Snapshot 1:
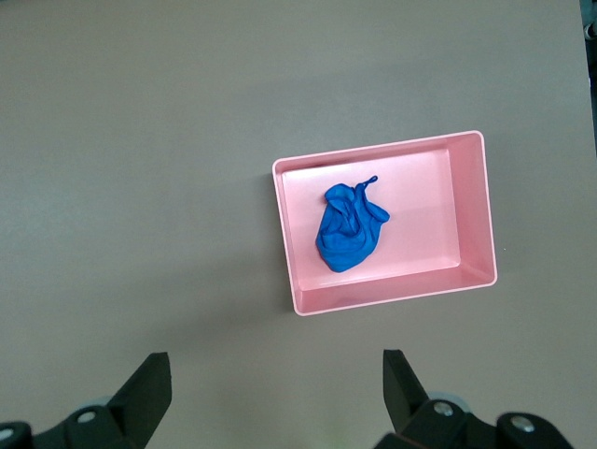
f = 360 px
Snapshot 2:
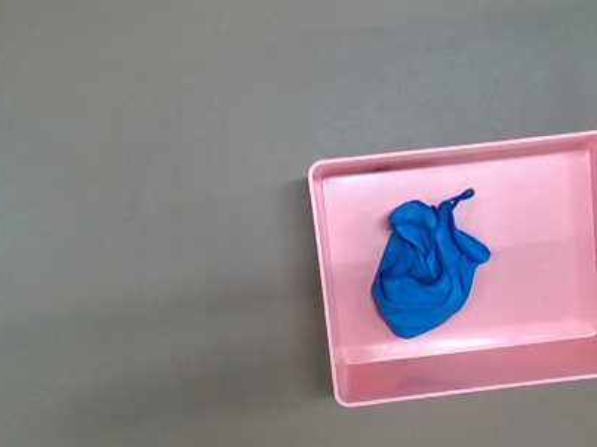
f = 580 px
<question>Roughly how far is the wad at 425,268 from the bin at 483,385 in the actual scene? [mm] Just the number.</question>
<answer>134</answer>
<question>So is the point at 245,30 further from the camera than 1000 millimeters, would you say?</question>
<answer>Nope</answer>
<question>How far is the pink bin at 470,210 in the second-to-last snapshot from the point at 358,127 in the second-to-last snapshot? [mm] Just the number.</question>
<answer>235</answer>
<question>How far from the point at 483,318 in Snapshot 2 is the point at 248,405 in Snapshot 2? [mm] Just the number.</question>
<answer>289</answer>
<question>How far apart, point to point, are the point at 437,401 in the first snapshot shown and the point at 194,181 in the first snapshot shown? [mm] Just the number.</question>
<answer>581</answer>
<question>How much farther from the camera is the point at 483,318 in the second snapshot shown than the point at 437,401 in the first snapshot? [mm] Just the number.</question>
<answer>526</answer>
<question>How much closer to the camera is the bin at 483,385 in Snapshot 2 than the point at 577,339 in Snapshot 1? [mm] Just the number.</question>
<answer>115</answer>
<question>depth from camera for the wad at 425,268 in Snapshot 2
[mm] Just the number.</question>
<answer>602</answer>
